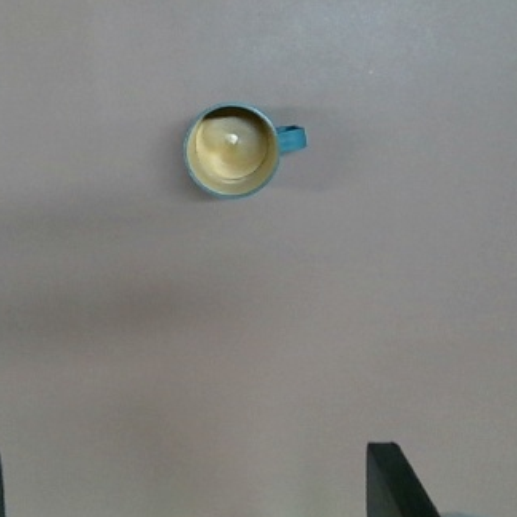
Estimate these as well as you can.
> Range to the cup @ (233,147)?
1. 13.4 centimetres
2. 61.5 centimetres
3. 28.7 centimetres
2. 61.5 centimetres
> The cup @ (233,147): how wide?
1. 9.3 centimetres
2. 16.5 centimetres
1. 9.3 centimetres
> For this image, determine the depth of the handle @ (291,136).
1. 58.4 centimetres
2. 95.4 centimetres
1. 58.4 centimetres
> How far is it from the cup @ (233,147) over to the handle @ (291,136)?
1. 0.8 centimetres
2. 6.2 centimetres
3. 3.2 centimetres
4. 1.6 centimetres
2. 6.2 centimetres
